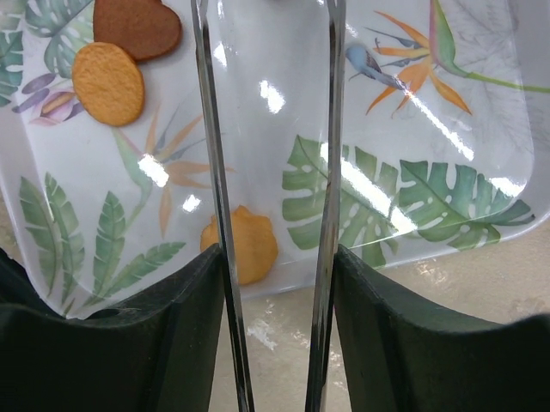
left or right: which way does the orange biscuit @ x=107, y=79 go to reach the leaf-patterned tray @ x=445, y=159? right
To place the leaf-patterned tray @ x=445, y=159 at the orange biscuit, would a person move it down or up in the picture? up
